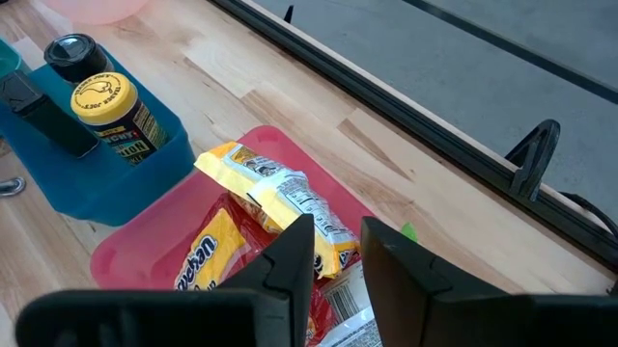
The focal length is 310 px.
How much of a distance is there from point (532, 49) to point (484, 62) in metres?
0.29

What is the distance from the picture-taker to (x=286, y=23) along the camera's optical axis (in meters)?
0.43

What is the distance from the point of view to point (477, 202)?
1.049 feet

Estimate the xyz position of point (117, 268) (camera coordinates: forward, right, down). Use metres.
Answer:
(0.258, -0.160, 0.077)

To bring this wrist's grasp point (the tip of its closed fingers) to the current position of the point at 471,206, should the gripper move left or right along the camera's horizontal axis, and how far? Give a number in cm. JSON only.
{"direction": "right", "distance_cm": 15.4}

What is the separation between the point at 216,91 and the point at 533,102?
1591mm

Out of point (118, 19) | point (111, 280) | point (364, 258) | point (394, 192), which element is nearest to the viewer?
point (364, 258)

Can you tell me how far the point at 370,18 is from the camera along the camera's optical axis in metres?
1.77

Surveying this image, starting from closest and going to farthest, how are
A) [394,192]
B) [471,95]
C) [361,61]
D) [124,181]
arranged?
1. [124,181]
2. [394,192]
3. [471,95]
4. [361,61]

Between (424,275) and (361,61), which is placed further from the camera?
(361,61)

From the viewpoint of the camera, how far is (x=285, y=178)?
0.667 feet

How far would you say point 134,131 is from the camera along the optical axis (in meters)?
0.28

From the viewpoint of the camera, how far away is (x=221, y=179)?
0.21 metres

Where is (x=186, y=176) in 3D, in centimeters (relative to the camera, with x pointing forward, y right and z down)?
(34.2, -13.4, 0.1)

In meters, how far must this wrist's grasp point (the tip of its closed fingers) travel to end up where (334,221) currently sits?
0.09

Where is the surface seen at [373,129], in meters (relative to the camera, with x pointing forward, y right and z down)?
(0.365, 0.073, -0.054)

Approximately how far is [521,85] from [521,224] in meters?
1.53

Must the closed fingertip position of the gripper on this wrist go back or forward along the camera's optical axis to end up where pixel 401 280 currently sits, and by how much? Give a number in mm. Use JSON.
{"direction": "back", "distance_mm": 39}

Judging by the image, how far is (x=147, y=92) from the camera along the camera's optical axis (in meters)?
0.31

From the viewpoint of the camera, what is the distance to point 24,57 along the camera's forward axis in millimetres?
439

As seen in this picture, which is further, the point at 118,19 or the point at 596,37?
the point at 596,37

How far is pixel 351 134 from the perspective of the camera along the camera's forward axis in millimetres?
363

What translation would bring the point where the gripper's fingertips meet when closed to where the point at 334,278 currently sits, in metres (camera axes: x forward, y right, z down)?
(0.078, 0.004, 0.042)

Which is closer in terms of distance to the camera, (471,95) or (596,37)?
(471,95)

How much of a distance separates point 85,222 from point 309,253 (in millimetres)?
332

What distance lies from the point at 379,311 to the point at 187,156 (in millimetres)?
285

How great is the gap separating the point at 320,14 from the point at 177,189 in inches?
71.34
